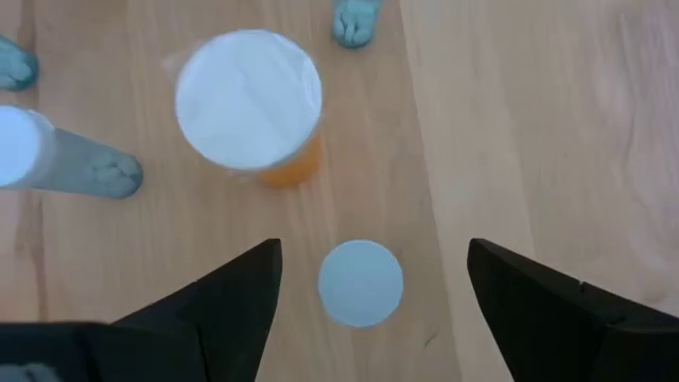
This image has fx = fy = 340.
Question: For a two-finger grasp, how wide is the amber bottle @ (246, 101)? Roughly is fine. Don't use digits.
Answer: Forty-four millimetres.

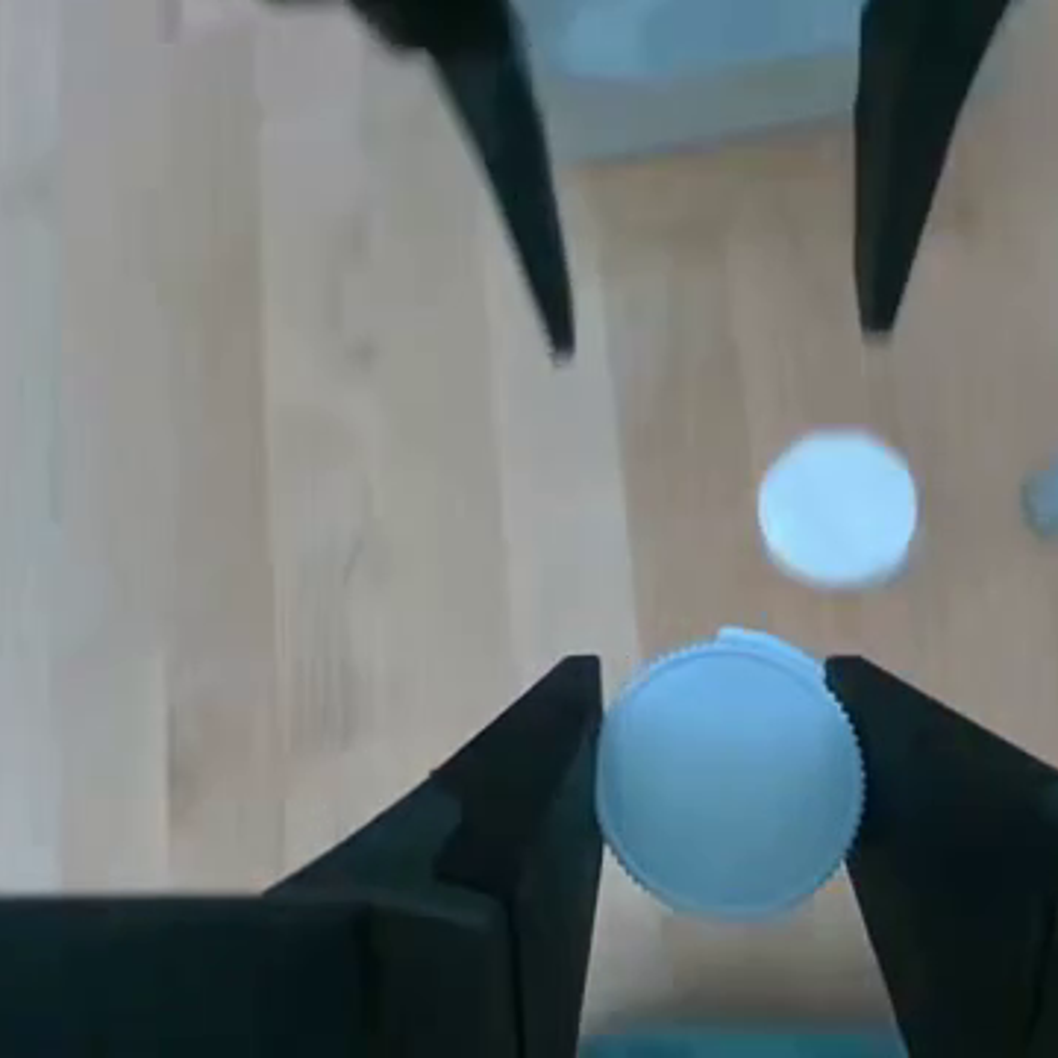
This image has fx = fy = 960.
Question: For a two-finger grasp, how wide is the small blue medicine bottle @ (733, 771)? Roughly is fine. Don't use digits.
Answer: Twenty-six millimetres.

